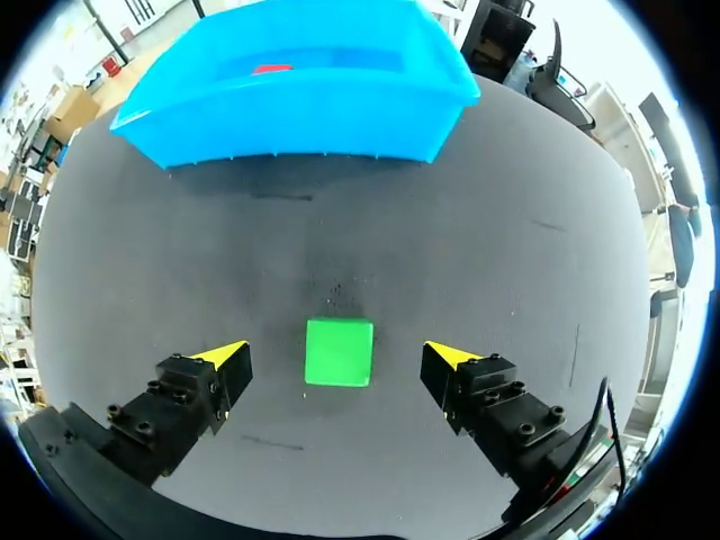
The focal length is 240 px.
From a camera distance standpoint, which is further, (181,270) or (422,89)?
(181,270)

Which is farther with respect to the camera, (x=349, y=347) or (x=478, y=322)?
(x=478, y=322)

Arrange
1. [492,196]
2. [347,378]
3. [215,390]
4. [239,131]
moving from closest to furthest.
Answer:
[215,390], [347,378], [239,131], [492,196]

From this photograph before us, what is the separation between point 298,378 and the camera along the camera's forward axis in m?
0.119

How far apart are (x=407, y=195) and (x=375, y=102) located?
0.197 feet

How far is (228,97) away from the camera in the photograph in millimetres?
86

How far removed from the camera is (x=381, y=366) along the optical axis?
0.121m

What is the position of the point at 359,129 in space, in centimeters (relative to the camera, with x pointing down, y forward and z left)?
(-7.6, 12.1, -0.7)

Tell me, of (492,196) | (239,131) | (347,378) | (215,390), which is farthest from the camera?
(492,196)

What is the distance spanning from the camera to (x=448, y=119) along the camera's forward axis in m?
0.102

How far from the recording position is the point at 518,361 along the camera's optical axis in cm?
12.0

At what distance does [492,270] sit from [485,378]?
0.087 m

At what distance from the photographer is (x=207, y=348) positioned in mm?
121

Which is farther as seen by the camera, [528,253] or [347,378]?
[528,253]

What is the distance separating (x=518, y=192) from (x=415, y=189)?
0.288ft

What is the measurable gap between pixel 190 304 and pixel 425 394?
153 mm

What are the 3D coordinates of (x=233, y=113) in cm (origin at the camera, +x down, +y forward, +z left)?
(-8.1, 9.9, 6.1)

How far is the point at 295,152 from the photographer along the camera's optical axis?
0.472ft

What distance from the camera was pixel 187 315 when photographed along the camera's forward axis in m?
0.124

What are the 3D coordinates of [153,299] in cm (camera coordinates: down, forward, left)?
(2.6, 12.5, 13.5)

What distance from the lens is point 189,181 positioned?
0.140 m

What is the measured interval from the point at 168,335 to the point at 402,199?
0.177 meters

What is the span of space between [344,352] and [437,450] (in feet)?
0.339
